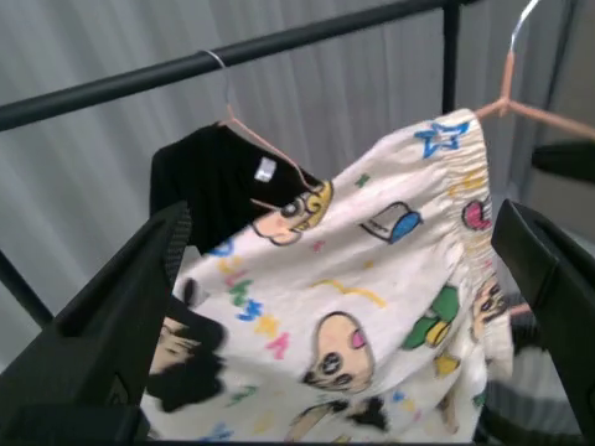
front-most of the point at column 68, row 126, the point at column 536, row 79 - The point at column 68, row 126.
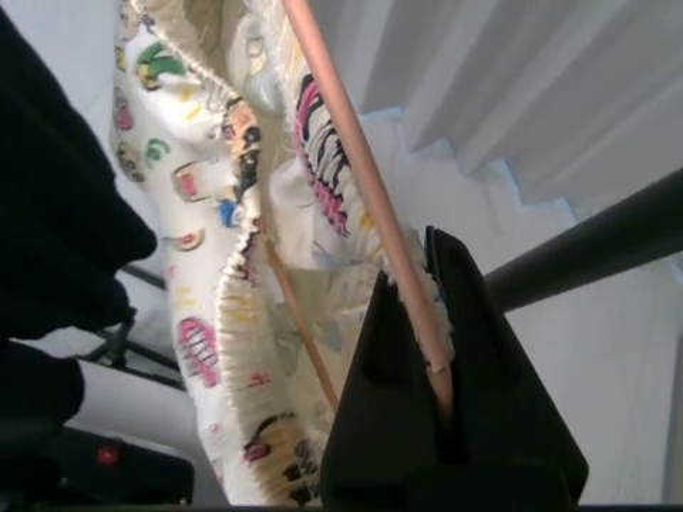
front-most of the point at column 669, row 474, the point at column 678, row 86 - The point at column 678, row 86.
